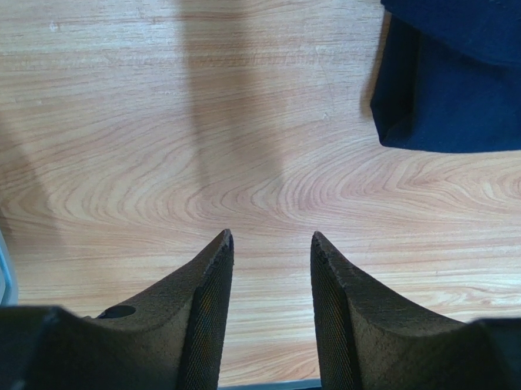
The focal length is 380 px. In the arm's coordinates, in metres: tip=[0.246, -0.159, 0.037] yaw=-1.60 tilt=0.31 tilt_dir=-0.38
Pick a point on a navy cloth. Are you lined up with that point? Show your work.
Navy cloth: pixel (511, 67)
Going straight down, the gripper lands at: (264, 195)
Error right in the image ≈ 0.085 m
Error up in the image ≈ 0.063 m
Image right, in the arm's axes = (cos(yaw), sin(yaw)) = (cos(-1.60), sin(-1.60)) = (-0.029, -1.000)
Image up, in the arm's axes = (-sin(yaw), cos(yaw)) = (1.000, -0.029)
Move = error right × image right + error up × image up = 0.085 × (-0.029, -1.000) + 0.063 × (1.000, -0.029) = (0.061, -0.087) m
New position = tip + move = (0.246, -0.159) + (0.061, -0.087) = (0.307, -0.246) m
Distance to move = √(0.061² + (-0.087)²) = 0.106 m
Lined up (within 0.02 m)? 0.106 ≥ 0.02, so no
